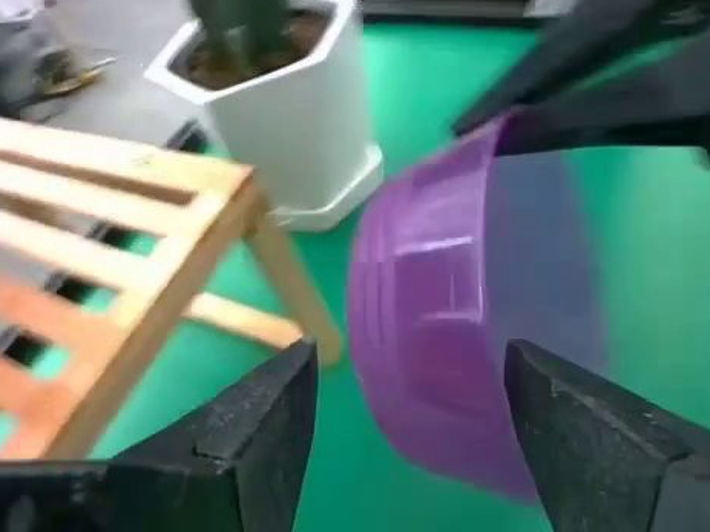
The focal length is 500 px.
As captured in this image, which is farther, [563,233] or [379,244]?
[563,233]

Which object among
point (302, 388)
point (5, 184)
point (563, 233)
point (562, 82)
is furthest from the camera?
point (5, 184)

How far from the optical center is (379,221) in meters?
0.136

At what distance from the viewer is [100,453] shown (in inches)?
13.54

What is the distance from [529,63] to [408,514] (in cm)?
24.3

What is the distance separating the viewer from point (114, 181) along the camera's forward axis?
0.236m

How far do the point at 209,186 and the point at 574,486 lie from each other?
181mm

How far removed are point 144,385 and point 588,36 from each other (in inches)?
14.01

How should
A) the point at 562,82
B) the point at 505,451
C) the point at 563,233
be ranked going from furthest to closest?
the point at 563,233 > the point at 562,82 > the point at 505,451

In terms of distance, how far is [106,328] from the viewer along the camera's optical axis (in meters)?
0.179

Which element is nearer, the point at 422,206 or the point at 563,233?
the point at 422,206

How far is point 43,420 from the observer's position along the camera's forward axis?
0.162 m

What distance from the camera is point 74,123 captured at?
2397 millimetres

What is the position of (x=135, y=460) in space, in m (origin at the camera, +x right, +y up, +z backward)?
(-0.026, -0.023, -0.059)

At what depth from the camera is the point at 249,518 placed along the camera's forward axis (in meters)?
0.065

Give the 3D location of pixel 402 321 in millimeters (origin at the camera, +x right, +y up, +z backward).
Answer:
(12, -14, -121)

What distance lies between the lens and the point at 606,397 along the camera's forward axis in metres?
0.075

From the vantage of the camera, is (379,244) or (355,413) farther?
(355,413)

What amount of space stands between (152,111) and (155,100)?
81 millimetres

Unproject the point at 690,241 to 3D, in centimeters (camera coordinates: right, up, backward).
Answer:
(23.5, 1.7, -33.9)

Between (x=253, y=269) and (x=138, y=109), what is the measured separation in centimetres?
225.5

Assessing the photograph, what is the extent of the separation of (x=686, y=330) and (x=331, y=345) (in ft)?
0.739

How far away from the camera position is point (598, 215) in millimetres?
369
